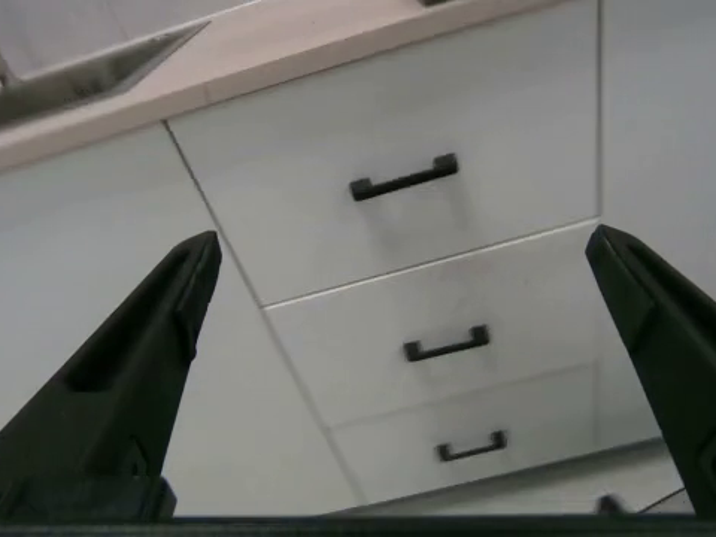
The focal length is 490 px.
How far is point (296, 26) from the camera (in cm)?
51.1
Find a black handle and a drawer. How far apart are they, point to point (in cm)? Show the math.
Black handle: at (366, 191), depth ≈ 45.4 cm
Drawer: at (482, 94), depth ≈ 43.2 cm
Gap in the image plane ≈ 13.2 cm
Depth gap = 45.4 − 43.2 = 2.2 cm
Straight-line distance = √(gap in the image plane² + depth gap²) = √(13.2² + 2.2²) = 13.4 cm
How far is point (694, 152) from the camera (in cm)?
48.6
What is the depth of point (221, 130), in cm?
42.8
